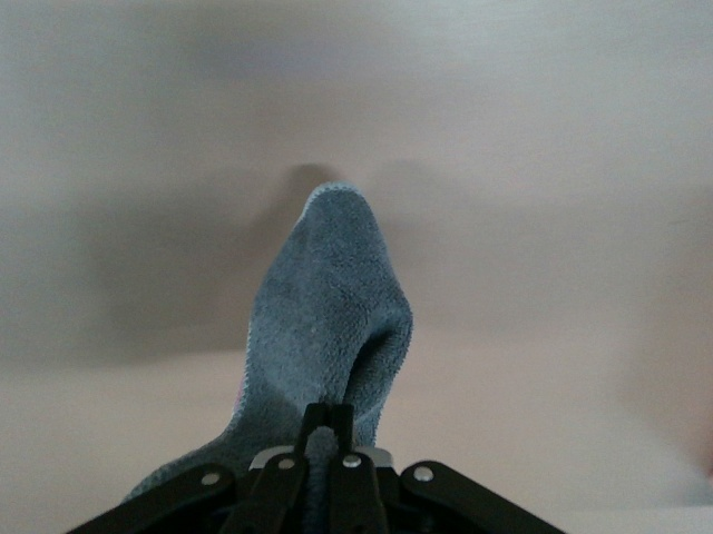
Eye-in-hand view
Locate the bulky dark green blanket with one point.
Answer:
This photo doesn't show any bulky dark green blanket.
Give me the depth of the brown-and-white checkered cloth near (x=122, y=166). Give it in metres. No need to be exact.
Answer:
This image doesn't seem to have a brown-and-white checkered cloth in it.
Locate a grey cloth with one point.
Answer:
(x=323, y=323)
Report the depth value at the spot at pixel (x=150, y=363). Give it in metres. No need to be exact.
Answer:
In camera coordinates, the spot at pixel (x=150, y=363) has a depth of 0.30 m.
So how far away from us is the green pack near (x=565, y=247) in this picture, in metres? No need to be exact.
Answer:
I can't find the green pack in this picture.
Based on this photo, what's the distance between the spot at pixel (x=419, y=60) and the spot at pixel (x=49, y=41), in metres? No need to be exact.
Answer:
In the real scene, the spot at pixel (x=419, y=60) and the spot at pixel (x=49, y=41) are separated by 0.17 m, point to point.
